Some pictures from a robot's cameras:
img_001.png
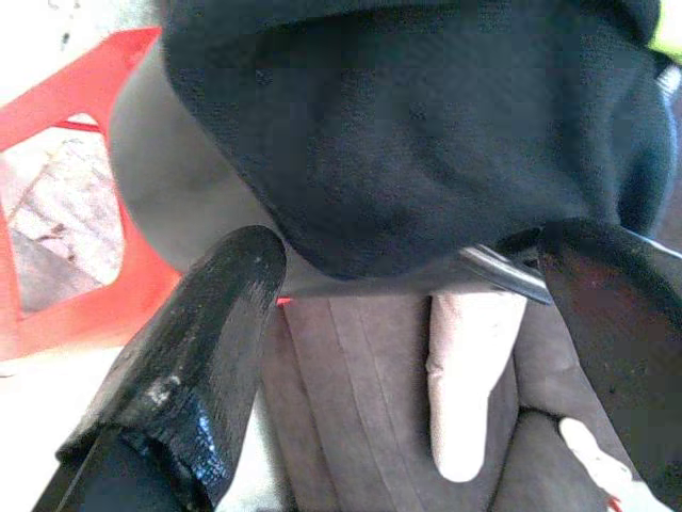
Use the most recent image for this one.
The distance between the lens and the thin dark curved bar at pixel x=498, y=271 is 10.9 cm.
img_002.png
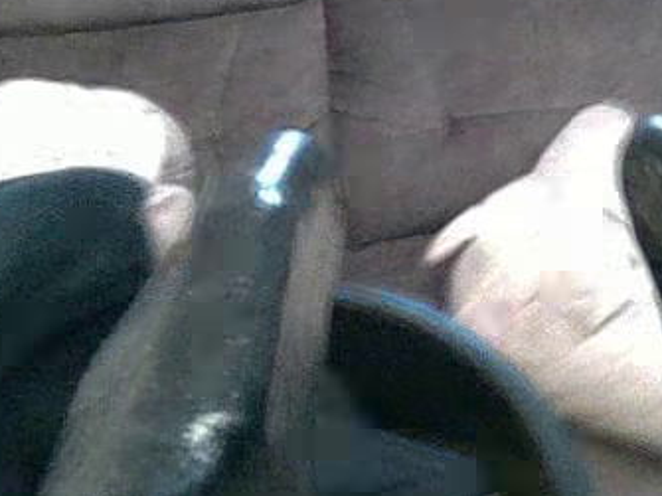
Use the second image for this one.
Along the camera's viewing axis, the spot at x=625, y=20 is 89.9 cm out.
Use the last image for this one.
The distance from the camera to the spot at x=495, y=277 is 66.6 cm.
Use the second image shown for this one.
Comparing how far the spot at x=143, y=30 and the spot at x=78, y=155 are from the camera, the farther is the spot at x=143, y=30.
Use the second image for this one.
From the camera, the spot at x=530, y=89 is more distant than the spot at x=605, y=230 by 26.6 cm.
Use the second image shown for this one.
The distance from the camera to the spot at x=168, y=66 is 101.0 cm.
